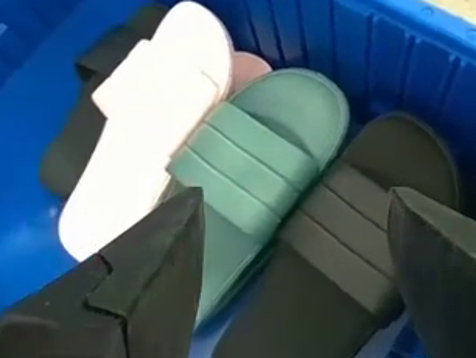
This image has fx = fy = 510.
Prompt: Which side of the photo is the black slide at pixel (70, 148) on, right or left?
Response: left

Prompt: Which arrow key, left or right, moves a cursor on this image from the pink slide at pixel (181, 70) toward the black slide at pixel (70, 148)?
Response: left

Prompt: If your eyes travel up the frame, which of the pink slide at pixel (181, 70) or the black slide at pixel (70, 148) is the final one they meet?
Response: the pink slide

